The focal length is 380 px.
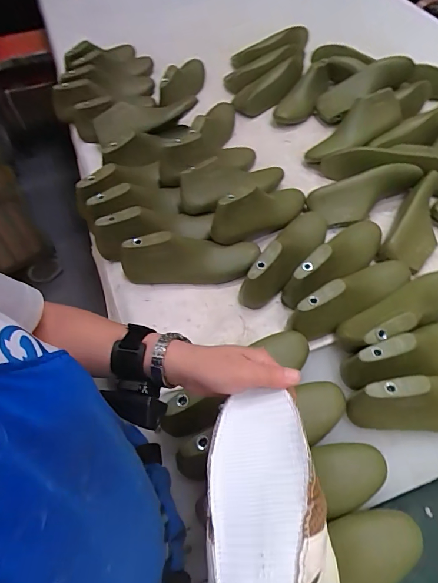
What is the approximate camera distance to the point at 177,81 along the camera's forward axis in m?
0.98

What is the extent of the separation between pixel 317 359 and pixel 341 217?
1.070 ft

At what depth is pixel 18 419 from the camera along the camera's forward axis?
22.0 centimetres

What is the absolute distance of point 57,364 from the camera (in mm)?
261

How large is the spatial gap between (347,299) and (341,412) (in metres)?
0.18

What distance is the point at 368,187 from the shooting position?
30.48 inches

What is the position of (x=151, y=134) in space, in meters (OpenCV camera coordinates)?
(-0.155, -0.358, 0.861)

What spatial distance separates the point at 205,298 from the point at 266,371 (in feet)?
1.19

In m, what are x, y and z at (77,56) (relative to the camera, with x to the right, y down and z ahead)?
(-0.367, -0.610, 0.979)

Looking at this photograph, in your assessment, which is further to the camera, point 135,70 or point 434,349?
point 135,70

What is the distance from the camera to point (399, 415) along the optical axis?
534 mm

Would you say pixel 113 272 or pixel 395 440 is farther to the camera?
pixel 113 272

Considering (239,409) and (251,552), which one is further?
(239,409)

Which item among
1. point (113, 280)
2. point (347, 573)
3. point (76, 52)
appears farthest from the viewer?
point (76, 52)

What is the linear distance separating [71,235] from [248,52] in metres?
1.15

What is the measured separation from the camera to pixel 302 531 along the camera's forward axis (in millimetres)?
272

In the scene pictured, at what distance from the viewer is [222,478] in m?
0.32

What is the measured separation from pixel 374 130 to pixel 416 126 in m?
0.11

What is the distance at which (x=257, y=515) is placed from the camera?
293 mm

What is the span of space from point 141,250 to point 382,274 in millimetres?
432

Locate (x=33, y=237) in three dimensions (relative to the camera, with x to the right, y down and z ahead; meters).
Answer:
(-0.633, -0.185, 1.286)

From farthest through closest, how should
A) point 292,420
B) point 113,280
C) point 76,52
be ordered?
point 76,52, point 113,280, point 292,420

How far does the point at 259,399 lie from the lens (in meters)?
0.35
